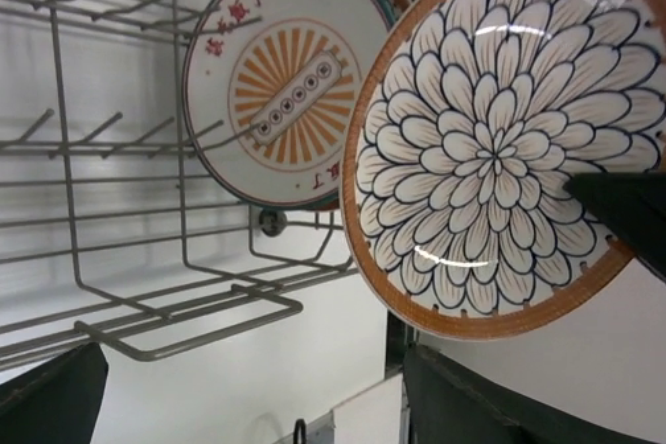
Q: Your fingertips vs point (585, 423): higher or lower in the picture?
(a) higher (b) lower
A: a
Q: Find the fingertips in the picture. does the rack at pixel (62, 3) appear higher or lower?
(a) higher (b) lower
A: a
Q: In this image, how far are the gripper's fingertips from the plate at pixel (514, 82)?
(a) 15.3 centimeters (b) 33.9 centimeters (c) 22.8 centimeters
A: c
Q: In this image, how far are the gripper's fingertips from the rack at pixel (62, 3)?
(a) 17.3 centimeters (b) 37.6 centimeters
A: b
